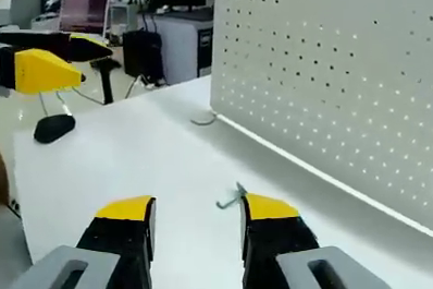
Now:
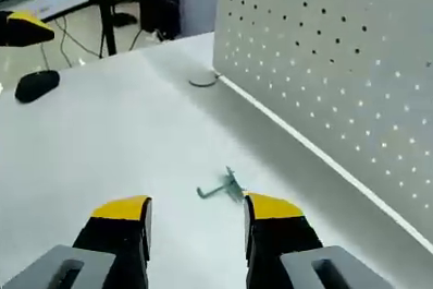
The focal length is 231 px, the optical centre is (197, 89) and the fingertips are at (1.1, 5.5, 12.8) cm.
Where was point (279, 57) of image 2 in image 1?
[268, 95]
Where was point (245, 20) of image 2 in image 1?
[238, 67]
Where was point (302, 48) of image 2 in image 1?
[288, 87]
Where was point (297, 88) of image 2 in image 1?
[287, 120]
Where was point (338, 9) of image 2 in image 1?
[320, 54]
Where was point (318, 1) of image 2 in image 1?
[300, 49]
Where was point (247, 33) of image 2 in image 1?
[240, 78]
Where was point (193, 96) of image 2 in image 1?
[196, 133]
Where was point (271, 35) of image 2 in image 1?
[260, 78]
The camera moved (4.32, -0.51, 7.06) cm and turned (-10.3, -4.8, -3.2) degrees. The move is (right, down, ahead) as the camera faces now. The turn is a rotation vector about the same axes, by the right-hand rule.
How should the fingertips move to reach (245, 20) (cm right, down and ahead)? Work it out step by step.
In image 1: (238, 67)
Lens distortion: too large to triangulate
Depth ≈ 32.8 cm
Right of the camera ≈ 7.2 cm
Down from the camera ≈ -10.3 cm
Offset = (right, down, depth) - fingertips = (7.2, -10.3, 32.8) - (1.1, 5.5, 12.8) = (6.1, -15.8, 20.0) cm
Is that point where the fingertips would close? no
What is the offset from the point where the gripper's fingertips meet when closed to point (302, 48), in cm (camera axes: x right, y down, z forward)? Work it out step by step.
In image 1: (288, 87)
Lens distortion: too large to triangulate
Depth ≈ 25.8 cm
Right of the camera ≈ 12.9 cm
Down from the camera ≈ -5.0 cm
Offset = (right, down, depth) - fingertips = (12.9, -5.0, 25.8) - (1.1, 5.5, 12.8) = (11.8, -10.5, 13.0) cm
Is that point where the fingertips would close? no
